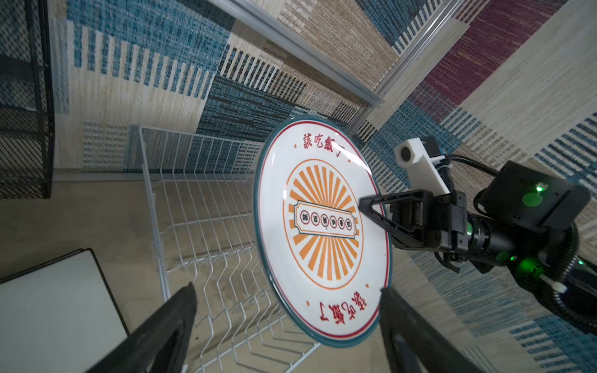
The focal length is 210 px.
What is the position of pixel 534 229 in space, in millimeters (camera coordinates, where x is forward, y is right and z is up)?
(239, 283, -53)

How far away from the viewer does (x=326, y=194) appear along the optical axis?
9.02 inches

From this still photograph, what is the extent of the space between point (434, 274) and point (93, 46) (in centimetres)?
95.0

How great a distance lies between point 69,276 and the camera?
26.8cm

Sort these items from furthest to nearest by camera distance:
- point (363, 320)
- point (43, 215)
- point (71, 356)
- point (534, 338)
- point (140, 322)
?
point (534, 338) → point (43, 215) → point (140, 322) → point (71, 356) → point (363, 320)

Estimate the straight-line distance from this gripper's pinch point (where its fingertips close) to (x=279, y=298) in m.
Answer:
0.051

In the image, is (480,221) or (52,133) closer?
(480,221)

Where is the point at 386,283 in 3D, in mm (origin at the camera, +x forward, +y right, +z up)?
(226, 108, -104)

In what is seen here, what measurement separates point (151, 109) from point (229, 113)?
0.541 ft

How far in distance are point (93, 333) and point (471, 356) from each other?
0.889 m

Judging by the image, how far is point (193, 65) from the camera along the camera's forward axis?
1.317ft

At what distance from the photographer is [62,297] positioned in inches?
10.04

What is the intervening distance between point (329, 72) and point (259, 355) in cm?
57.1

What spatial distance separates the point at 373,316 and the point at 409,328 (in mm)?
135

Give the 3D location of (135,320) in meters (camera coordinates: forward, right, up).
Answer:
(0.309, -0.224, -0.194)

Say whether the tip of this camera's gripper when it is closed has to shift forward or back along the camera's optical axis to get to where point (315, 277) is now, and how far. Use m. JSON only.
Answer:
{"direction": "forward", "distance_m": 0.088}

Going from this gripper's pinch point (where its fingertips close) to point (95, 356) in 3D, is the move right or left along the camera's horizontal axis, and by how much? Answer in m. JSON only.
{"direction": "left", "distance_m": 0.221}

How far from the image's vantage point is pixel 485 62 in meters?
0.566

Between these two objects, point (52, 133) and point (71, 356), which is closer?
point (71, 356)

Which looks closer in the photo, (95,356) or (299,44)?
(95,356)

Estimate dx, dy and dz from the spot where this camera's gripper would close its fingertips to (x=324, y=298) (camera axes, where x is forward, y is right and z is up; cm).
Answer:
(8.3, 3.2, -4.3)

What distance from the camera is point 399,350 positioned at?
0.280ft

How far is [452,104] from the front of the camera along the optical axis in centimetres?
61.5

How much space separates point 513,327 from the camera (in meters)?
0.536

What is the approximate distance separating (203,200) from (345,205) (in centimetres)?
38.6

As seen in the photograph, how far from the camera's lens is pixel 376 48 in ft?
1.981

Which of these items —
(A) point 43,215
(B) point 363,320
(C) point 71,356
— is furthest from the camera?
(A) point 43,215
